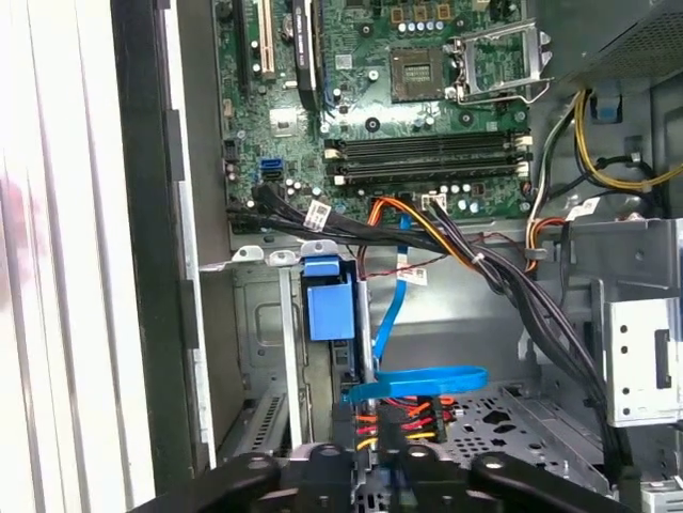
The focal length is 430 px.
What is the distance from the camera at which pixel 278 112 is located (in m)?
0.338

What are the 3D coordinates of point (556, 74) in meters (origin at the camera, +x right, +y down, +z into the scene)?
(0.158, -0.136, 0.304)

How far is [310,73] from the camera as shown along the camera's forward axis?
268 mm

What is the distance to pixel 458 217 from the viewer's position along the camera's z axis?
1.124ft

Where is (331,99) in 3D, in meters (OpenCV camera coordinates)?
(-0.006, -0.127, 0.333)

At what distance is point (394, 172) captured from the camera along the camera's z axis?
32.5 centimetres

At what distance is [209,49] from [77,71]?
12.9 cm

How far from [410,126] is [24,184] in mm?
332

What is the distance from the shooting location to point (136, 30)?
18.1 centimetres

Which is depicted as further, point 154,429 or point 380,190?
point 380,190

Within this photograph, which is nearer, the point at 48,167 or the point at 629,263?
the point at 629,263

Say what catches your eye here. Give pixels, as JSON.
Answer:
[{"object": "blue ribbon cable", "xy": [422, 379]}]

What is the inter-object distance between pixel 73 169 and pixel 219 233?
160 millimetres

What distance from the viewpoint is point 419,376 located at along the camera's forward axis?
0.212m

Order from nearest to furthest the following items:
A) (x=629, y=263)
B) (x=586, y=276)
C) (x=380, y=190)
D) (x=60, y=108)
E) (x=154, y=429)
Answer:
(x=154, y=429), (x=629, y=263), (x=586, y=276), (x=380, y=190), (x=60, y=108)

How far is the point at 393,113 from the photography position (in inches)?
13.33

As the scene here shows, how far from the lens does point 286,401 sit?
0.335 metres

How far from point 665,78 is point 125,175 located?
38.0cm
